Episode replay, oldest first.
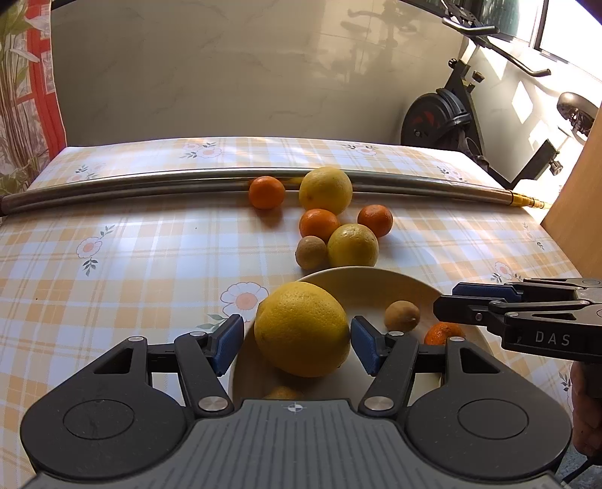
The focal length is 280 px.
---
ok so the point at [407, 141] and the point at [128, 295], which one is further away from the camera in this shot The point at [407, 141].
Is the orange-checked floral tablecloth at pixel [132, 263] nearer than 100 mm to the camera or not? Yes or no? No.
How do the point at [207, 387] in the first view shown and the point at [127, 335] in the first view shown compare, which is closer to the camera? The point at [207, 387] in the first view shown.
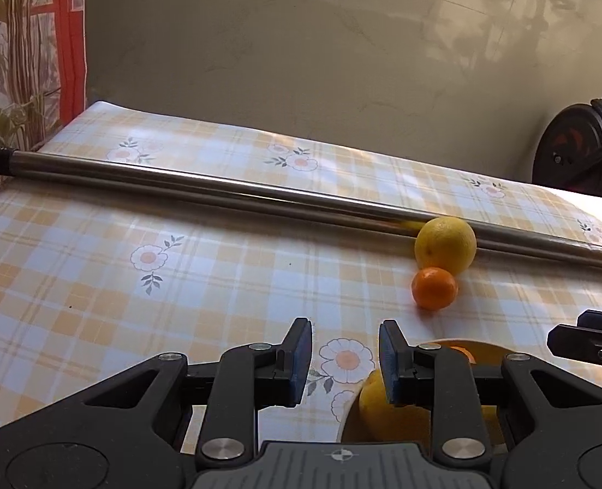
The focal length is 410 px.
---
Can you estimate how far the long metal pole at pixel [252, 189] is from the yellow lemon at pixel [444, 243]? 182 mm.
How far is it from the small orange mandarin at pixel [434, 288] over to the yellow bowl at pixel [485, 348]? 66 mm.
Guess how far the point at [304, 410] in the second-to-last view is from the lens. 58 mm.
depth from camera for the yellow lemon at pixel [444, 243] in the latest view 336 mm.
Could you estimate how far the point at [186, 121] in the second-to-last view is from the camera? 1253 mm.
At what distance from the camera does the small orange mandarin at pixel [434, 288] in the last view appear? 316 mm.
